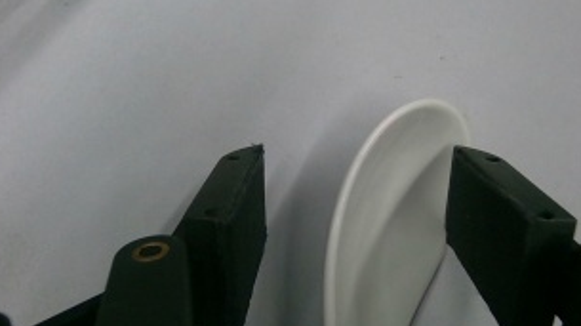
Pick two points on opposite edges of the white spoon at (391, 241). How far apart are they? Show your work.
True size ≈ 2.8 cm
Endpoints: (329, 228), (443, 253)
Size in pixels = sqrt((443 - 329)^2 + (253 - 228)^2) = 117 px
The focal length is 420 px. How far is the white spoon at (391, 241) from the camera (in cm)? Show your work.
Depth = focal length * true size / size in pixels = 420 * 2.8 / 117 = 10.1 cm
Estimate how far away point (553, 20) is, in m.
0.150
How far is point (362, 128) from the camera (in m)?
0.125
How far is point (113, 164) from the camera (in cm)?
11.2
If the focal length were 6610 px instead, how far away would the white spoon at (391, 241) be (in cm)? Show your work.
Depth = focal length * true size / size in pixels = 6610 * 2.8 / 117 = 158.2 cm
